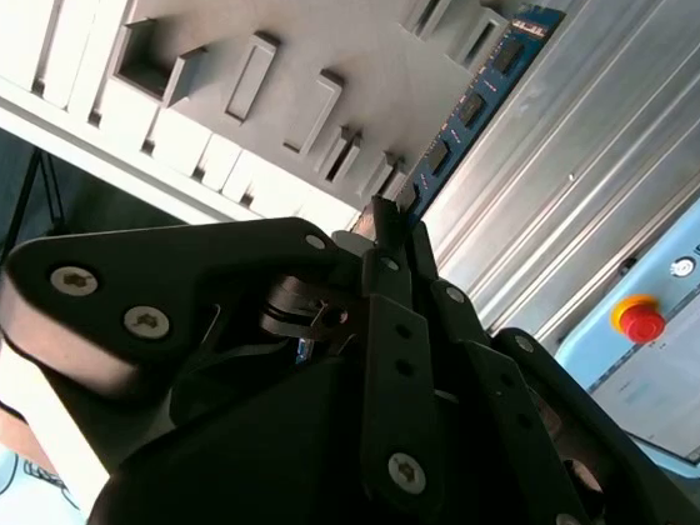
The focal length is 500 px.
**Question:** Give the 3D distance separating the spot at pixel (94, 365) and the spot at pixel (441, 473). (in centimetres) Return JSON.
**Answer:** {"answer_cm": 5}

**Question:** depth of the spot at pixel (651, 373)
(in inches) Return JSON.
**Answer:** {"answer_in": 16}

